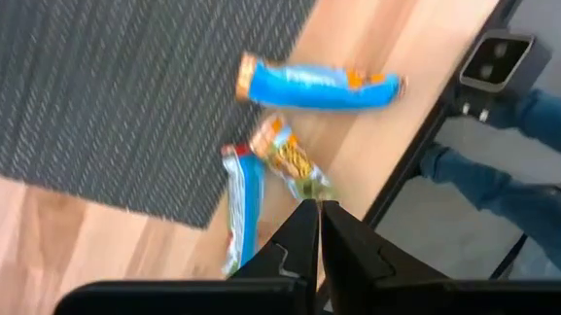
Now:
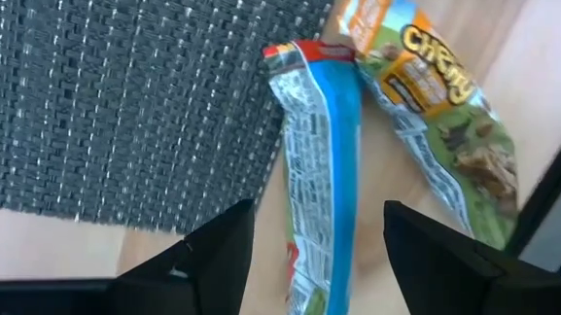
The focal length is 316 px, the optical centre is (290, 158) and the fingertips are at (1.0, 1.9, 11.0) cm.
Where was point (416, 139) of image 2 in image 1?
[292, 188]
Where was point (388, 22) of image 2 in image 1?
[275, 141]
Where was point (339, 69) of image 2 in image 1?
[252, 158]
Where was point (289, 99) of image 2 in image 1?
[229, 171]
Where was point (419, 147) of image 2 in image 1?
[294, 192]
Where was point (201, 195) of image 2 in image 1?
[187, 203]
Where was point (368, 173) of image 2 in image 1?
[271, 201]
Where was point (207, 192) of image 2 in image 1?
[190, 202]
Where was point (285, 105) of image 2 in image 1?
[228, 171]
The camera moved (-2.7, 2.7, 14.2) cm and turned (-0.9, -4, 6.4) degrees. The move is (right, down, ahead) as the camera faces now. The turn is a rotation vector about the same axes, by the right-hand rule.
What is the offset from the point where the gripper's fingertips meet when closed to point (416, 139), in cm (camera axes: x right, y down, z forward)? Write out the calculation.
Same point in image 1: (292, 188)
Lens distortion: small
Corrected for the turn = (292, 188) rotated by (0.9, 4, -6.4) degrees = (317, 181)
Disparity in x = 317 - 416 = -99 px
Pixels from centre = 317 - 290 = 27 px
Depth = (focal length × move right - pixels from centre × move ahead) / disparity = (316 × (-2.7) - 27 × 14.2) / (-99) = (-853.2 - 383.4) / (-99) = -1236.6 / (-99) = 12.5 cm
Right of the camera = (x - centre x) × depth / focal length = (416 - 290) × 12.5 / 316 = 5.0 cm
Down from the camera = (y - centre y) × depth / focal length = (139 - 158) × 12.5 / 316 = -0.8 cm
From the fingertips = (right, down, depth) - fingertips = (5.0, -0.8, 12.5) - (1.0, 1.9, 11.0) = (4.0, -2.7, 1.5) cm
If I closed now, would that point be between the fingertips? no
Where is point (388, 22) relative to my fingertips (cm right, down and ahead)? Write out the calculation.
Same point in image 1: (275, 141)
Lens distortion: small
Corrected for the turn = (275, 141) rotated by (0.9, 4, -6.4) degrees = (295, 137)
Disparity in y = 137 - 22 = 115 px
Pixels from centre = 137 - 158 = -21 px
Depth = (focal length × move down - pixels from centre × move ahead) / disparity = (316 × 2.7 - (-21) × 14.2) / 115 = (853.2 - (-298.2)) / 115 = 1151.4 / 115 = 10.0 cm
Right of the camera = (x - centre x) × depth / focal length = (388 - 290) × 10.0 / 316 = 3.1 cm
Down from the camera = (y - centre y) × depth / focal length = (22 - 158) × 10.0 / 316 = -4.3 cm
From the fingertips = (right, down, depth) - fingertips = (3.1, -4.3, 10.0) - (1.0, 1.9, 11.0) = (2.1, -6.2, -1.0) cm
If I closed now, would that point be between the fingertips? no
